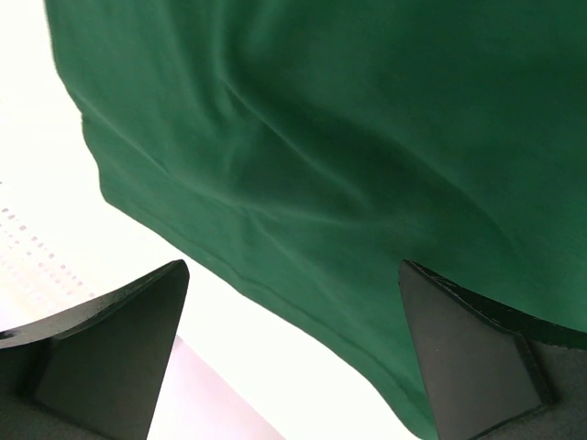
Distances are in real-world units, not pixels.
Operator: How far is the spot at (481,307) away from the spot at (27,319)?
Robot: 51.3 cm
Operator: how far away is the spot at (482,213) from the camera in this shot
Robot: 12.1 cm
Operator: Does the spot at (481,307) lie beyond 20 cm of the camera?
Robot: no
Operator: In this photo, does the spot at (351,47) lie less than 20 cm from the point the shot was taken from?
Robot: yes
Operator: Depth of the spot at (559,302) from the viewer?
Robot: 11.7 cm
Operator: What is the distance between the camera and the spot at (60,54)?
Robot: 22.1 cm
